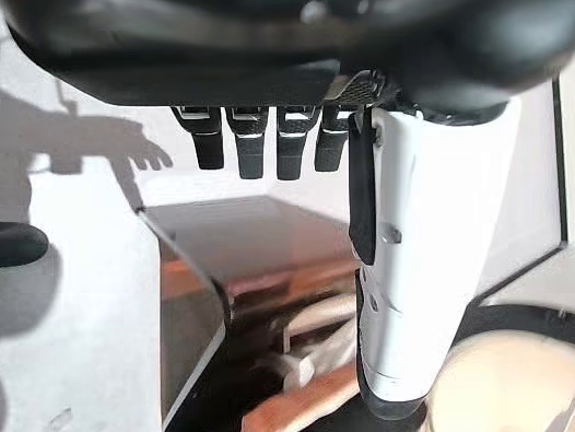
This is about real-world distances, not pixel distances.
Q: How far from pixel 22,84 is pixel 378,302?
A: ~21.4 in.
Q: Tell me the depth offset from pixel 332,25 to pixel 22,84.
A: ~15.2 in.
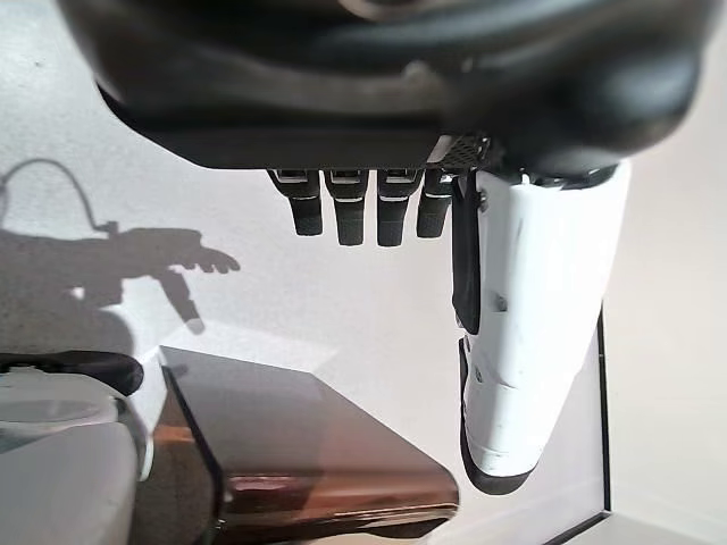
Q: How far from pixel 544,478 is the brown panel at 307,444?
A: ~33.6 in.
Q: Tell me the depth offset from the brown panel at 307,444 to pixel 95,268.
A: ~4.5 in.
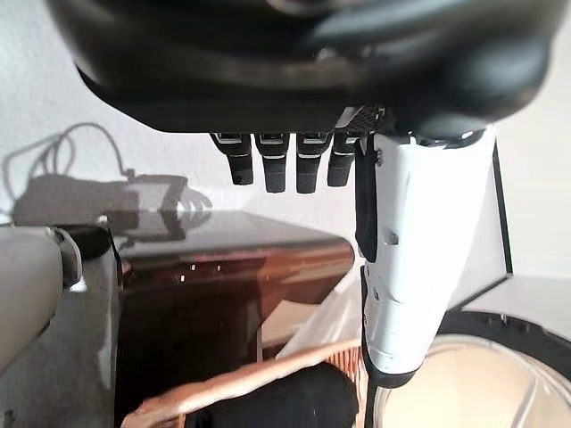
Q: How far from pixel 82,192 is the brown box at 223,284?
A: ~13.0 in.
